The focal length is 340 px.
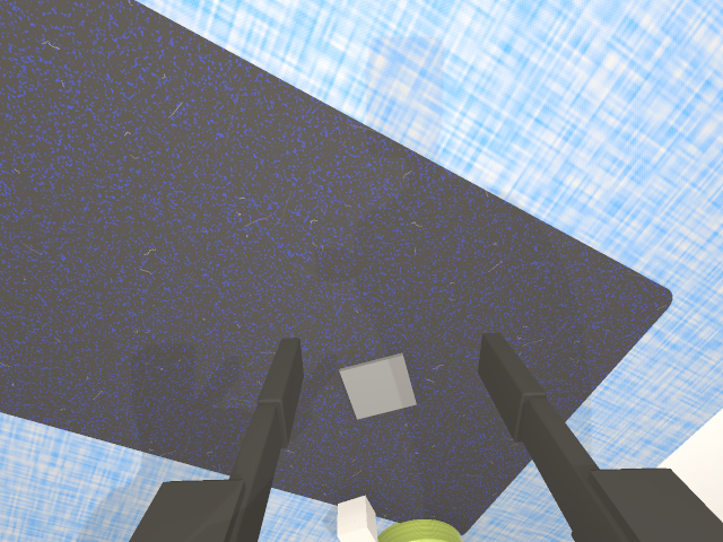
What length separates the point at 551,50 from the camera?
0.183 metres

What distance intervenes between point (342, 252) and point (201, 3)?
0.147 m

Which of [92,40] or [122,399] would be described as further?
[122,399]

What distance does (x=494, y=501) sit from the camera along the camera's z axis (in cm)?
31.8

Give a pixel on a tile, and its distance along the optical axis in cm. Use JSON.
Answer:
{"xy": [379, 386], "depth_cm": 25.5}

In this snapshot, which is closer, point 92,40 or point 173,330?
point 92,40

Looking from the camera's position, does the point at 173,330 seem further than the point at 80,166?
Yes

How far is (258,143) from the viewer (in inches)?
7.53

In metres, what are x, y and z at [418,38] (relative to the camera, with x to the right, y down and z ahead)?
(0.030, -0.122, 0.178)

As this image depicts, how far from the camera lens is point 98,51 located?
0.172 metres

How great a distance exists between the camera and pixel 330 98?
18.6 centimetres

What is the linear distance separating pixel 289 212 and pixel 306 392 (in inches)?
5.44

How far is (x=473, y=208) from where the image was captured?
0.211 metres

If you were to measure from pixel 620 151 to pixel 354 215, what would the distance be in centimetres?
16.6

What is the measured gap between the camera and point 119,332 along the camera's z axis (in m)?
0.231

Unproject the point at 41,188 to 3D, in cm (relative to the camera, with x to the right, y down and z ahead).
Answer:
(-18.4, -4.8, 19.4)

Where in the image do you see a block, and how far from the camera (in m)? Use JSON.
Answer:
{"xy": [356, 521], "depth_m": 0.286}

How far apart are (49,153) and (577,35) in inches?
11.64

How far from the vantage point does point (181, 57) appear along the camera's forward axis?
0.572ft
